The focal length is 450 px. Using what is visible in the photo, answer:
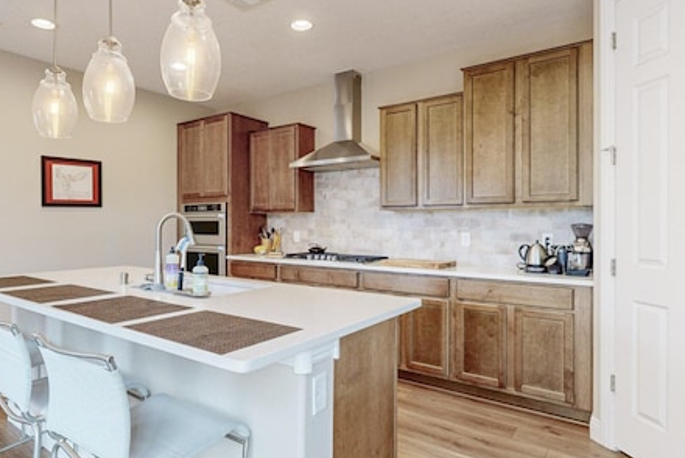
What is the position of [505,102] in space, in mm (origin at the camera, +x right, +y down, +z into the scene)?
(1113, -891, 3355)

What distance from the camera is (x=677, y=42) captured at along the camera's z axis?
2.29 m

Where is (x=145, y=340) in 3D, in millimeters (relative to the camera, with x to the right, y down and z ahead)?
(-595, 335, 1304)

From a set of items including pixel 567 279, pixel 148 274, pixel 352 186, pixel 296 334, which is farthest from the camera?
pixel 352 186

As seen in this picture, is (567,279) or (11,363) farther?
(567,279)

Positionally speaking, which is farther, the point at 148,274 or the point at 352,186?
the point at 352,186

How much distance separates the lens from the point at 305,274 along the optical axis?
158 inches

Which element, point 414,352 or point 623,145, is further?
point 414,352

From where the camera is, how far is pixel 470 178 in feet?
11.6

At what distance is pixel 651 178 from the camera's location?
2.43 meters

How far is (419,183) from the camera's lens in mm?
3798

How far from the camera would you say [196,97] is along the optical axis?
199cm

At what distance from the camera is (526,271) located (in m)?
3.28

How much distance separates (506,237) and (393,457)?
2.18 m

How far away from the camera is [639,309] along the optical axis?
8.24ft

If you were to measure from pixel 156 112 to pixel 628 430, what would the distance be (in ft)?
15.7

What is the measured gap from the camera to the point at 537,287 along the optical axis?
3.05 m

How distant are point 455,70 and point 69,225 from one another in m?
3.74

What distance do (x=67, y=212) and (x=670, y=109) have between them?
4.45 metres

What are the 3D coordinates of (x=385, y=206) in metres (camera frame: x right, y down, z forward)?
(0.34, -0.19, 3.97)

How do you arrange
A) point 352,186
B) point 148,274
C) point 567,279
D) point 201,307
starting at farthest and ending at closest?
1. point 352,186
2. point 567,279
3. point 148,274
4. point 201,307

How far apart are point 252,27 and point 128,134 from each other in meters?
2.07

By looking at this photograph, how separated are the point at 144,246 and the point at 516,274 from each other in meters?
3.66
